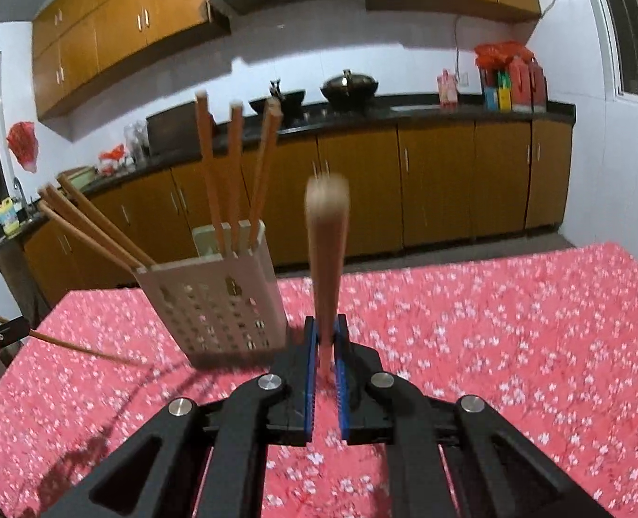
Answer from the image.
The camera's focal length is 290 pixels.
Along the viewing direction, how far away is the spot at pixel (412,51)? Answer in a sentence.
The range from the camera to the spot at pixel (412,51) is 1.453 m.
Which object has the greater depth, the spot at pixel (315,341) or the spot at pixel (505,161)? Answer in a sentence.
Between the spot at pixel (315,341) and the spot at pixel (505,161), the one lying at greater depth is the spot at pixel (505,161).
what depth is the spot at pixel (109,402) at
Answer in a sentence.
The range from the camera to the spot at pixel (109,402) is 0.259 m.
